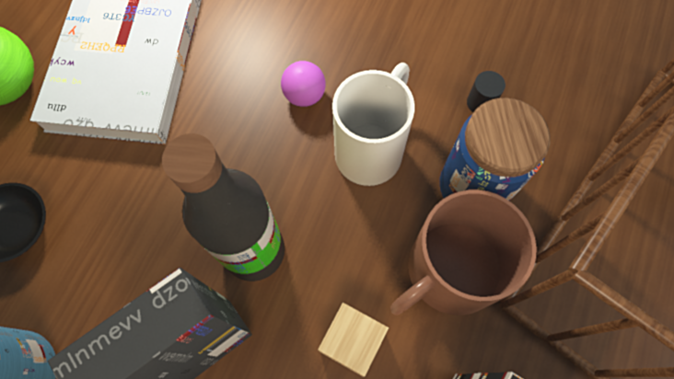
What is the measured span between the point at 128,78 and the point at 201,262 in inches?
8.13

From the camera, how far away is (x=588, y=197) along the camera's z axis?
0.456 m

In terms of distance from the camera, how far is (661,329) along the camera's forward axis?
1.063 ft

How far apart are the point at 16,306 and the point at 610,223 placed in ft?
1.664

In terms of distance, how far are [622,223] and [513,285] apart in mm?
174

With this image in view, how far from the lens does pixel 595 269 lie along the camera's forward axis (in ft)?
1.667

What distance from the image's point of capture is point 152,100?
54.3 centimetres

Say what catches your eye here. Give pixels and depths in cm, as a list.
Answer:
- book (120, 57): 56.0 cm
- jar (496, 149): 41.4 cm
- mug (469, 254): 51.0 cm
- ball (303, 84): 52.9 cm

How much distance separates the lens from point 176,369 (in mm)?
400

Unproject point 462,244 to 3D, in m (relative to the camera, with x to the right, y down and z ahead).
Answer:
(0.119, 0.052, 0.514)

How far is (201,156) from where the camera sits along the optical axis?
300 millimetres

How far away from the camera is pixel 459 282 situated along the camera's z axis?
502 mm

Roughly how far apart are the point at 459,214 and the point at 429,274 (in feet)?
0.291

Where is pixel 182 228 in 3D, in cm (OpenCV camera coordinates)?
(-15.1, 3.8, 52.6)

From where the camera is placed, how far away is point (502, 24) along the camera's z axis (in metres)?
0.600
